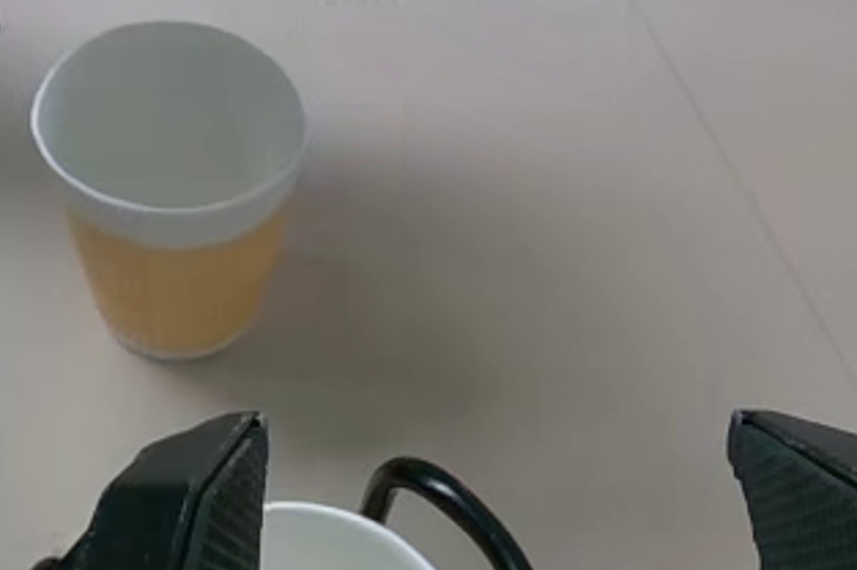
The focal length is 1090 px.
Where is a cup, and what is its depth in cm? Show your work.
Location: (168, 127)
Edges: (132, 25), (246, 330)
Size in pixels = √((246 − 132)² + (330 − 25)²) = 326 px
Real size ≈ 9.9 cm
Depth = focal length × real size / size in pixels = 1090 × 9.9 / 326 = 33.1 cm
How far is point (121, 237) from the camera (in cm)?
28.9
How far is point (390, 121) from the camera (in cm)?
42.5
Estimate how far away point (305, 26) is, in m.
0.45
